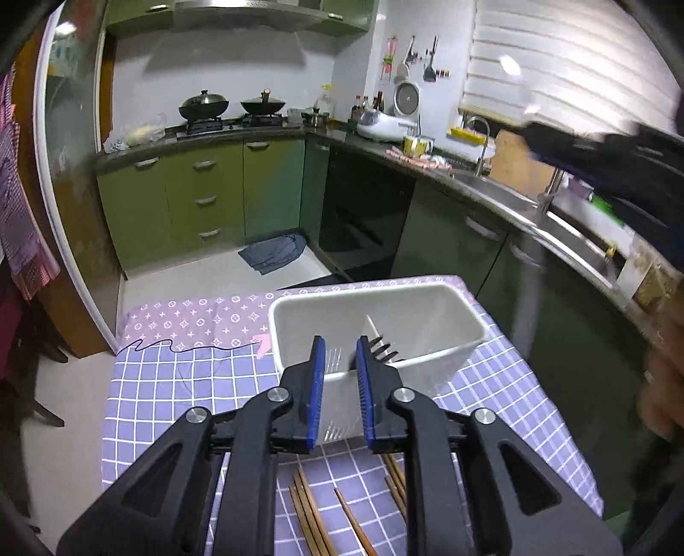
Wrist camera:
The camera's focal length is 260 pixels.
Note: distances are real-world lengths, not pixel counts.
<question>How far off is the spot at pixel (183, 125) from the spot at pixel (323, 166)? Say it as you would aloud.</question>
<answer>One hundred ten centimetres.</answer>
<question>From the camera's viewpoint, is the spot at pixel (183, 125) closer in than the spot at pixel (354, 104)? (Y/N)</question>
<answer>Y.</answer>
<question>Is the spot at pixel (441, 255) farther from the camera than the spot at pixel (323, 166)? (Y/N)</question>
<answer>N.</answer>
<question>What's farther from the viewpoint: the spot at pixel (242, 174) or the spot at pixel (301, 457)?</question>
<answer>The spot at pixel (242, 174).</answer>
